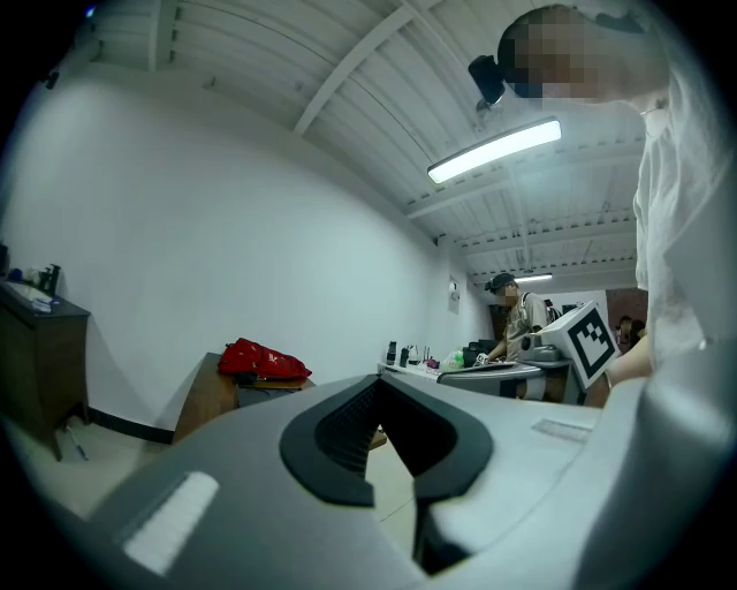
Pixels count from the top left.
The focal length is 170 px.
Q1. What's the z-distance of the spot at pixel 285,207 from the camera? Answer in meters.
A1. The camera is separated from the spot at pixel 285,207 by 1.192 m.

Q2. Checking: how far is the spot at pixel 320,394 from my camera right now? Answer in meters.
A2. The depth of the spot at pixel 320,394 is 0.085 m.

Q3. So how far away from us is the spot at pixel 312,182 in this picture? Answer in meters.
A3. From the lens, the spot at pixel 312,182 is about 1.353 m away.

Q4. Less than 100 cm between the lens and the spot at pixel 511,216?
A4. no

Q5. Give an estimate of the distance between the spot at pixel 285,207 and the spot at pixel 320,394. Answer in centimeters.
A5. The Euclidean distance from the spot at pixel 285,207 to the spot at pixel 320,394 measures 147.0 cm.

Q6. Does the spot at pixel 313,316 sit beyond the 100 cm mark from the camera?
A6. yes

